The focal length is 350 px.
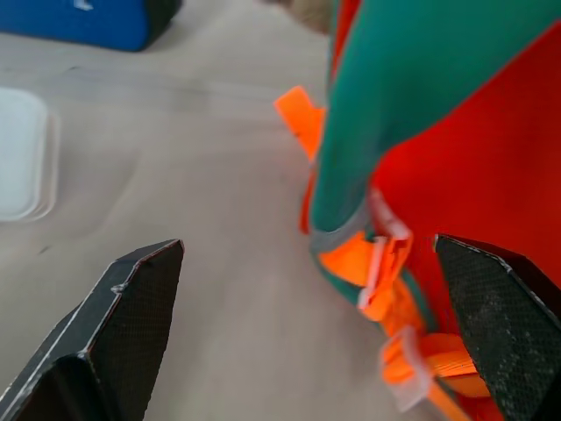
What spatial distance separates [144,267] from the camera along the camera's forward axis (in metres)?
0.075

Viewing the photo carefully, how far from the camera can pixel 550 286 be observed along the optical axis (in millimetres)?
68

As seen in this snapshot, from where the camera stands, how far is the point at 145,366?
0.073 m

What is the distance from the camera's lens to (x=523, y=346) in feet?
0.219

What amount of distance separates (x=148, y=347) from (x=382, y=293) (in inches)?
5.20

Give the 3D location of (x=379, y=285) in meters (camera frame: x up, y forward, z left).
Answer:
(-0.038, 0.175, -0.053)

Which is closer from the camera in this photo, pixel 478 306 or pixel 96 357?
pixel 96 357

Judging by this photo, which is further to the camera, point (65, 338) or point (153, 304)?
point (153, 304)

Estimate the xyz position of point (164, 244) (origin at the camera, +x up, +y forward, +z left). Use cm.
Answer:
(-0.9, 9.2, 3.0)

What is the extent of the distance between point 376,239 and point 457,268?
0.254ft

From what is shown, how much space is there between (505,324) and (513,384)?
0.45 inches

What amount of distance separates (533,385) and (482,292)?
0.069ft

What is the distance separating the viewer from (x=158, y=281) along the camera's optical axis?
0.271 ft

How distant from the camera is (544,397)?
0.207ft

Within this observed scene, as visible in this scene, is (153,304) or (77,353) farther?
(153,304)

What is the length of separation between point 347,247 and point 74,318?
0.434 feet

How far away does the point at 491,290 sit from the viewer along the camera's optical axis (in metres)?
0.077

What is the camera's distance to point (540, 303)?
63 mm

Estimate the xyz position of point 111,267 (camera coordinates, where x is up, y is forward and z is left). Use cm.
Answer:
(-1.2, 7.5, 3.6)

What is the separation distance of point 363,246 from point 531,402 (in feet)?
0.353

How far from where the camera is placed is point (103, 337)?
0.198 ft
